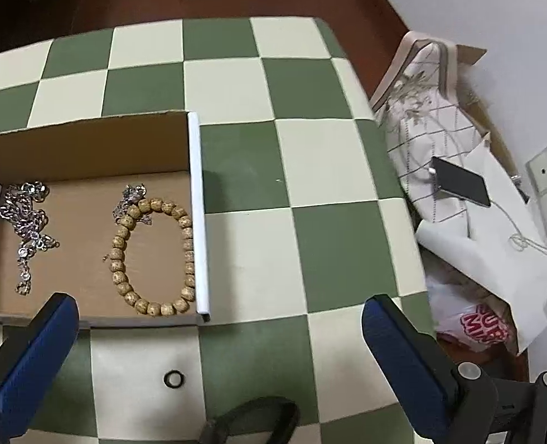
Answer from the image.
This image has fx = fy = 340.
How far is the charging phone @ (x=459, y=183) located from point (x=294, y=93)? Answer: 443 mm
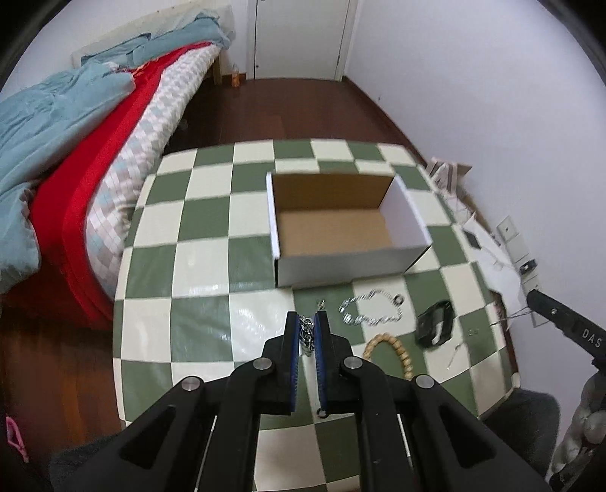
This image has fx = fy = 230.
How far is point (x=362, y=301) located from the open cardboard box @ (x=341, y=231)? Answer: 102 mm
